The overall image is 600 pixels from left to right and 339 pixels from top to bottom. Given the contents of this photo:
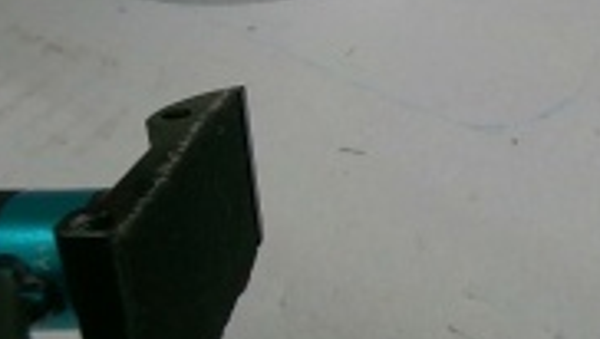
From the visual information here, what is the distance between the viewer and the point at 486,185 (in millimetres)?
200

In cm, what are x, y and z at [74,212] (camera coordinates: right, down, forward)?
(-2.5, 0.5, 8.8)

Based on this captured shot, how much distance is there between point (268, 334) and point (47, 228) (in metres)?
0.099

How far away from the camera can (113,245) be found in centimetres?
7.8

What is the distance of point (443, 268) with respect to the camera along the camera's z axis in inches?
7.21

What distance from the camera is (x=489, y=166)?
205 millimetres

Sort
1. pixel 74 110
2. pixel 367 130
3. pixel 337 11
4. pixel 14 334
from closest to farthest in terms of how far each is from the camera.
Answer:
pixel 14 334 → pixel 367 130 → pixel 74 110 → pixel 337 11

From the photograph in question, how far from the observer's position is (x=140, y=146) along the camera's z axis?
22.7cm

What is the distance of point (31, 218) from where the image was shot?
0.292ft

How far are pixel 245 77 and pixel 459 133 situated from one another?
0.244ft

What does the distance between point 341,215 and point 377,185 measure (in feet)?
0.047

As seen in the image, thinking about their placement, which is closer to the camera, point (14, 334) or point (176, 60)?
point (14, 334)

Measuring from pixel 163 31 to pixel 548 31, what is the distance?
0.136m

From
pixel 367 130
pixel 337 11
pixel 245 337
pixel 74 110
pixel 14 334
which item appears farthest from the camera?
pixel 337 11

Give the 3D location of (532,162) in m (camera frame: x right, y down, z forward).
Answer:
(0.068, -0.002, 0.203)

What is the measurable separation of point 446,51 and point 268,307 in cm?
11.2

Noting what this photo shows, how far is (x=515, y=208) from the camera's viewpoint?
0.633 feet

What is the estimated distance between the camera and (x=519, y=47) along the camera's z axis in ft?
0.785

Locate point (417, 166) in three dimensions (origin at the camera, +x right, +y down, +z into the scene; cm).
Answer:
(3.5, -0.1, 20.8)

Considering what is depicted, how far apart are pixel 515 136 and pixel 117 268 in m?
0.158

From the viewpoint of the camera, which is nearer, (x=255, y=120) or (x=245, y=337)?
(x=245, y=337)

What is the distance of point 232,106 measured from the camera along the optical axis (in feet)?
0.360
